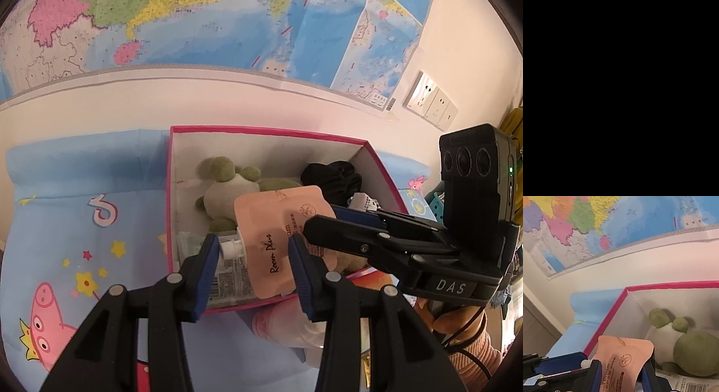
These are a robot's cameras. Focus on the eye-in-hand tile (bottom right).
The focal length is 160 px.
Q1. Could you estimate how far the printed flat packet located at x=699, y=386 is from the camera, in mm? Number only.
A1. 146

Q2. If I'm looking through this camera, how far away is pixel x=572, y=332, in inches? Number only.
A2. 19.1

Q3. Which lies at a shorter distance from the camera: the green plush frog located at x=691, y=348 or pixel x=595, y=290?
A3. green plush frog located at x=691, y=348

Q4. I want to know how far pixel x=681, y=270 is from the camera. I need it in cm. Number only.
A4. 25.0

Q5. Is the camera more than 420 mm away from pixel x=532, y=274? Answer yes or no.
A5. yes

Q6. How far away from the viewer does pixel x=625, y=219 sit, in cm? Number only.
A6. 24.5

